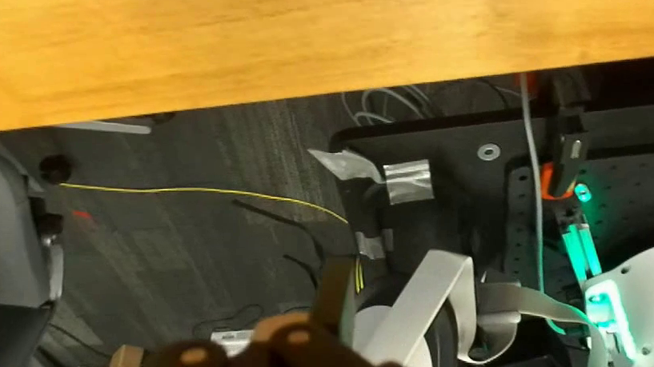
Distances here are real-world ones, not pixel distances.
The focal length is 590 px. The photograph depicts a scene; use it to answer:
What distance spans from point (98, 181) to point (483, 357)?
1.471m

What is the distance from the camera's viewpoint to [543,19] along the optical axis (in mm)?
264

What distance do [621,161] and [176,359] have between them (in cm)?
45.4

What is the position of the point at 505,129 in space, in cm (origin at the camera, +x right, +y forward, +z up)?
(14.4, 46.2, 4.4)

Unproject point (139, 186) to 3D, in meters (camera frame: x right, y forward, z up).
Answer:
(-0.513, 1.713, -0.010)

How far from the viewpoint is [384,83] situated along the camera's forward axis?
29.5cm

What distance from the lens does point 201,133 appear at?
1542 mm

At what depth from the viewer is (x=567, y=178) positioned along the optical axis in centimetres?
44.6

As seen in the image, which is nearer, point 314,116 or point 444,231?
point 444,231

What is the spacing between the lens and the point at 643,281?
0.515 m

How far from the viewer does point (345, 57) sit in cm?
28.6

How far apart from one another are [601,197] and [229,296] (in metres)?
1.772

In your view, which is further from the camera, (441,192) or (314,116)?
(314,116)

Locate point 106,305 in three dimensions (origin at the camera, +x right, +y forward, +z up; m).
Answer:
(-0.775, 2.203, -0.436)

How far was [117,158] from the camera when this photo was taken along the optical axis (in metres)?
1.636

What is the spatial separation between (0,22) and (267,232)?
1569 mm

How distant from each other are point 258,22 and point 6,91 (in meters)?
0.134

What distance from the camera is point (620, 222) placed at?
53.0cm

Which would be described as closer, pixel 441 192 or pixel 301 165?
pixel 441 192

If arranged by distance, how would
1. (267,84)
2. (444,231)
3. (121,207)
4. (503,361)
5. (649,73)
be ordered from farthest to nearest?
(121,207) > (503,361) > (444,231) > (649,73) > (267,84)

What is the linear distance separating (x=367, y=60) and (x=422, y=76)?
1.15 inches

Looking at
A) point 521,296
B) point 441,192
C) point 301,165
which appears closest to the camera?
point 521,296

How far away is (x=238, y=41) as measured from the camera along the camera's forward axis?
0.282 metres
